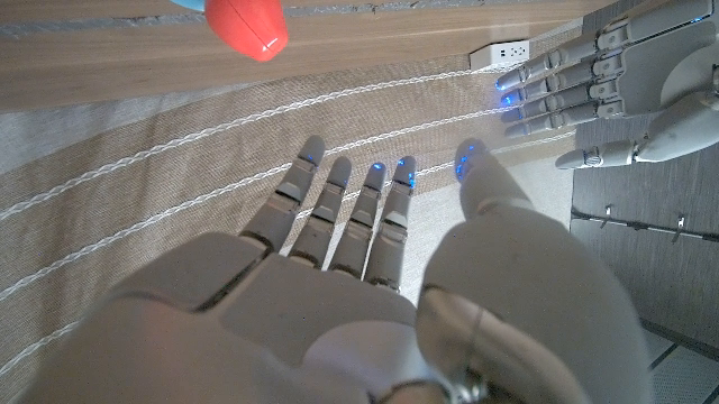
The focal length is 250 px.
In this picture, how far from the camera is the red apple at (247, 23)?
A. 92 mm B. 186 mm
B.
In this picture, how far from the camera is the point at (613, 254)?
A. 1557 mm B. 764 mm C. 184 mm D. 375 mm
A.
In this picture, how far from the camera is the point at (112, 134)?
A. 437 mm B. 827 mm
A.
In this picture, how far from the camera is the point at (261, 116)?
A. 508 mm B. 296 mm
A.
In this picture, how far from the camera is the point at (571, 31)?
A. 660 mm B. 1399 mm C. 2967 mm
A.
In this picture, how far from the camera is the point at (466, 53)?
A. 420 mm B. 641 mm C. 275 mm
B.
